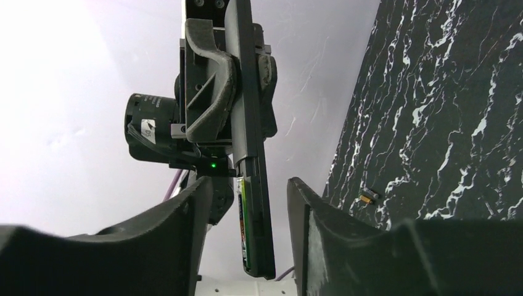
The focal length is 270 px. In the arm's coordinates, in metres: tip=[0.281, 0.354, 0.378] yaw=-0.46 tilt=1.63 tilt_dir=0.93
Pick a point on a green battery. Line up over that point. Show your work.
Green battery: at (243, 222)
Going straight down, the gripper lands: right of the image
Gap right in the image ≈ 0.003 m
Gap up in the image ≈ -0.030 m
Image right, in the arm's axes = (cos(yaw), sin(yaw)) = (cos(-0.46), sin(-0.46)) = (0.896, -0.444)
Image up, in the arm's axes = (-sin(yaw), cos(yaw)) = (0.444, 0.896)
Move = gap right · image right + gap up · image up = 0.003 · (0.896, -0.444) + (-0.030) · (0.444, 0.896) = (-0.011, -0.028) m
Target = tip + move = (0.281, 0.354) + (-0.011, -0.028) = (0.270, 0.326) m
Distance to move = √((-0.011)² + (-0.028)²) = 0.030 m
Lined up before moving (within 0.02 m)? 0.030 ≥ 0.02, so no
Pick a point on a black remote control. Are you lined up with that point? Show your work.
Black remote control: at (253, 155)
Going straight down, the gripper lands: right of the image
Gap right in the image ≈ 0.026 m (measured in the arm's xy plane; from this camera angle, the point appears left of the landing spot)
Gap up in the image ≈ -0.008 m
Image right, in the arm's axes = (cos(yaw), sin(yaw)) = (cos(-0.46), sin(-0.46)) = (0.896, -0.444)
Image up, in the arm's axes = (-sin(yaw), cos(yaw)) = (0.444, 0.896)
Move = gap right · image right + gap up · image up = 0.026 · (0.896, -0.444) + (-0.008) · (0.444, 0.896) = (0.020, -0.019) m
Target = tip + move = (0.281, 0.354) + (0.020, -0.019) = (0.301, 0.335) m
Distance to move = √(0.020² + (-0.019)²) = 0.028 m
Lined up (within 0.02 m)? 0.028 ≥ 0.02, so no
